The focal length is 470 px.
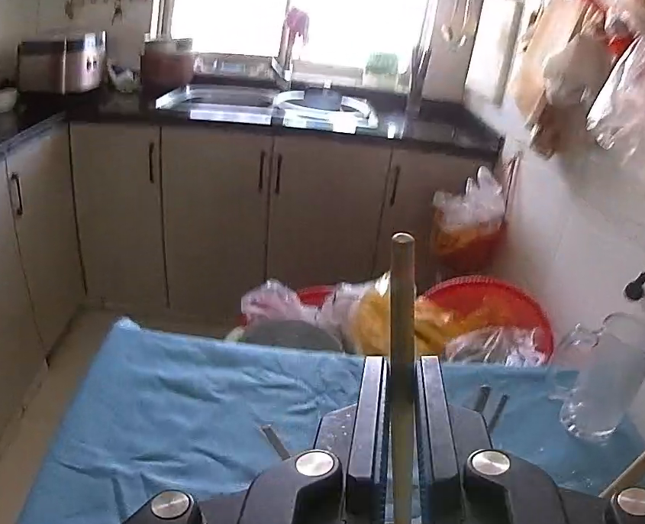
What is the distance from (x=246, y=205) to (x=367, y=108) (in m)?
0.569

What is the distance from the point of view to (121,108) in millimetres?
1422

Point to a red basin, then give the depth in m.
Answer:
[483, 298], 0.999 m

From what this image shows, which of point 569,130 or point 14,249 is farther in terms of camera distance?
point 14,249

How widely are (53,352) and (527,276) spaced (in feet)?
5.205

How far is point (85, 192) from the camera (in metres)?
1.490

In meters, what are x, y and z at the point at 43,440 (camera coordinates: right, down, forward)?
(-0.868, 0.529, 1.167)

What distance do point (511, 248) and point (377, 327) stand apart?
1.864 feet

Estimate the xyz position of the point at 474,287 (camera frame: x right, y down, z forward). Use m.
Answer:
(0.337, 0.058, 1.009)

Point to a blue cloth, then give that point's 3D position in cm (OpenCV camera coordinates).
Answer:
(178,428), at (-16.0, 17.7, 46.9)

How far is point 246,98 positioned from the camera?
5.319 feet

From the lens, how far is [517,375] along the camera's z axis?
0.597 meters

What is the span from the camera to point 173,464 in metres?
0.427

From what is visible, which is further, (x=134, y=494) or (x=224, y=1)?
(x=224, y=1)

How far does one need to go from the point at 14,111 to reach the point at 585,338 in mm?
1706

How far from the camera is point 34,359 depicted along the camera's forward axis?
1.320 metres

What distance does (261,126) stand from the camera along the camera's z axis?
137.3 cm

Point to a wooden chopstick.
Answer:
[403, 321]

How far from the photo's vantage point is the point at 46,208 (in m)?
1.325

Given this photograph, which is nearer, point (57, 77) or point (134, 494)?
point (134, 494)
